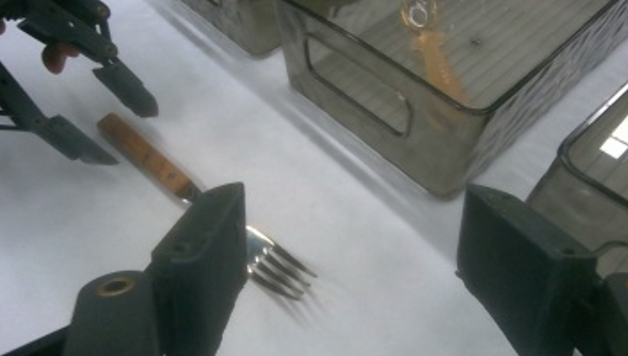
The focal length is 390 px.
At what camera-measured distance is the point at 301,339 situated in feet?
0.62

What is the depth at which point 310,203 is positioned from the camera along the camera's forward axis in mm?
233

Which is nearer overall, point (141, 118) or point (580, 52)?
point (580, 52)

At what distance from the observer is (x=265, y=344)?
0.625ft

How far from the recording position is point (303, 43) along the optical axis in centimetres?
23.6

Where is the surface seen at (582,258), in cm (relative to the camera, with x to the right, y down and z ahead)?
(4.6, 1.4, 6.5)

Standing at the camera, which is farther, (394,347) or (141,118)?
(141,118)

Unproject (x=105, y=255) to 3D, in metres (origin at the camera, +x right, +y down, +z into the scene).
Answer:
(-0.122, 0.045, 0.226)

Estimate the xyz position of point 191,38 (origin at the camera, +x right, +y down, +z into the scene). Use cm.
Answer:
(-10.6, -12.1, 33.7)

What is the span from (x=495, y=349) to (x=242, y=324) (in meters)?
0.12

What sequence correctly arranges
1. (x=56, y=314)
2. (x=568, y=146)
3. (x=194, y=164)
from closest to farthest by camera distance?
(x=568, y=146)
(x=56, y=314)
(x=194, y=164)

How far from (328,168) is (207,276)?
7.13 inches

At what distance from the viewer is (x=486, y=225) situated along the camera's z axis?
0.09 m

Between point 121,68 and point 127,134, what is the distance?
46mm

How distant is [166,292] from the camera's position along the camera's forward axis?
0.07m

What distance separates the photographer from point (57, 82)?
1.048ft

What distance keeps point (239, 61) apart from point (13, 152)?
178mm

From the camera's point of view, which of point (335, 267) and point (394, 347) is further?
point (335, 267)

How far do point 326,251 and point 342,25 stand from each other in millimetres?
177

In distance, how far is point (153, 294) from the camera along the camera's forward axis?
6.5cm

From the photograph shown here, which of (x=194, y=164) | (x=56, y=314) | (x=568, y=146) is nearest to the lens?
(x=568, y=146)

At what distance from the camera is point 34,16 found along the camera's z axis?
21.1 cm

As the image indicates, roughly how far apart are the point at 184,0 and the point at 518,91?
31.1 centimetres
